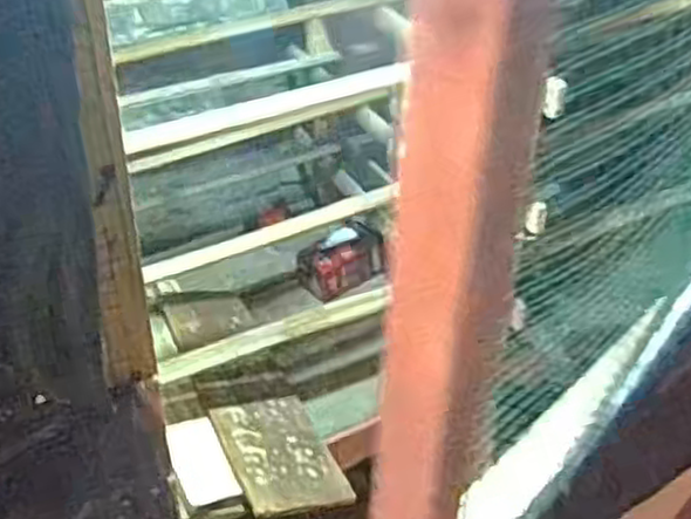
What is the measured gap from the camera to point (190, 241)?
1.808 metres

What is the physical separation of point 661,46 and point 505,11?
33.46 inches

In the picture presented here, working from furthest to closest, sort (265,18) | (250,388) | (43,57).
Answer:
1. (265,18)
2. (250,388)
3. (43,57)

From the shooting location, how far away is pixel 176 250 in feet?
5.895

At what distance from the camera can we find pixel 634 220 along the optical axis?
3.862 feet

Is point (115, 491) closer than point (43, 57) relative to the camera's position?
No

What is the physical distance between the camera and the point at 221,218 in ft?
5.887

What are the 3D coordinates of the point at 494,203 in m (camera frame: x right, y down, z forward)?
(0.059, -0.022, 0.340)

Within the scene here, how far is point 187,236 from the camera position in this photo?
1.797m

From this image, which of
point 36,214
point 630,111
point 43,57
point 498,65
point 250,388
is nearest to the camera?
point 498,65

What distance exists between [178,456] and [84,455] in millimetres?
571

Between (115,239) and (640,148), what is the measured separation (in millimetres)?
759

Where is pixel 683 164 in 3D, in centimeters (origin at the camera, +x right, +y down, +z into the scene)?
(43.2, -12.2, 110.5)

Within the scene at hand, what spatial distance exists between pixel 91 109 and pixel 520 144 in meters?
0.329

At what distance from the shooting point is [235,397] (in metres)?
1.353

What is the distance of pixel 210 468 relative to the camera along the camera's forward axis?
4.147ft

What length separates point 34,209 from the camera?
0.515 m

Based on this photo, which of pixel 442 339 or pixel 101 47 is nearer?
pixel 442 339

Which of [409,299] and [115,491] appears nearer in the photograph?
[409,299]

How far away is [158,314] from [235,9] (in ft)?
1.902

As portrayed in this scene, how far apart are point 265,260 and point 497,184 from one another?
1387mm

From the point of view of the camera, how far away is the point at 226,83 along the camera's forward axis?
1631 mm

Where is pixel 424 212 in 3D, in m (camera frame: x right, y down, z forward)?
(0.033, -0.019, 0.353)
